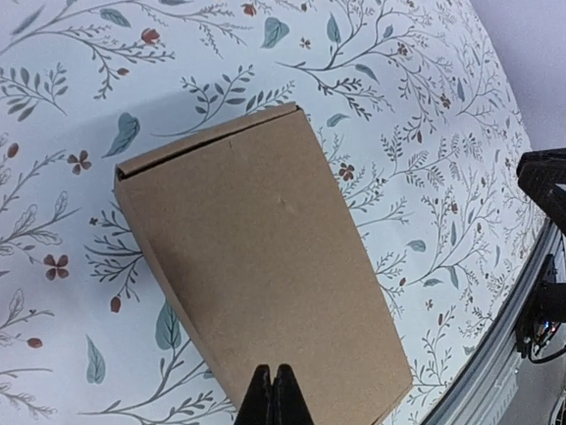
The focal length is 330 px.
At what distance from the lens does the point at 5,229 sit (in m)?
0.13

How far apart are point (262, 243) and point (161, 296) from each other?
68mm

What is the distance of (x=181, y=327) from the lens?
0.550 ft

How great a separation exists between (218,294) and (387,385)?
115 mm

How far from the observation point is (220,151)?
0.13 meters

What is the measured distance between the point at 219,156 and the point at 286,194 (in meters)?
0.04

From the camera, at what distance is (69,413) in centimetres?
13.0

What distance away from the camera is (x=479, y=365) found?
1.054 feet

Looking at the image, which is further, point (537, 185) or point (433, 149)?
point (433, 149)

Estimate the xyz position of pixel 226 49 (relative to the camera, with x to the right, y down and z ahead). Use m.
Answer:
(-0.036, -0.106, 0.198)

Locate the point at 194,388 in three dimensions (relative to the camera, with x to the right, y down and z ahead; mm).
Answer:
(-49, 99, 166)

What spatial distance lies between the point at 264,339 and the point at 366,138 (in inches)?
6.85

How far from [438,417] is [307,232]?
28.7cm

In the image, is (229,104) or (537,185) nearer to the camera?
(537,185)

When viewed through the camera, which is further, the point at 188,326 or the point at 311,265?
the point at 311,265

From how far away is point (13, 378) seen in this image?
4.64 inches

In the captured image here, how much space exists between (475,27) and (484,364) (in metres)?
0.48

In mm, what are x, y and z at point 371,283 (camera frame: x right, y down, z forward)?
(46, 37, 167)

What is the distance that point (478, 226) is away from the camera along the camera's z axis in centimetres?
32.6

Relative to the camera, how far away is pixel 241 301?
13.2cm

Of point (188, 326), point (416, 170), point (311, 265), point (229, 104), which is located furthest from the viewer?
point (416, 170)

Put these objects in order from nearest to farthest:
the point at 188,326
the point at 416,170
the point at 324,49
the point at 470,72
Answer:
the point at 188,326, the point at 324,49, the point at 416,170, the point at 470,72

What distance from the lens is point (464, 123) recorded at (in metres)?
0.34
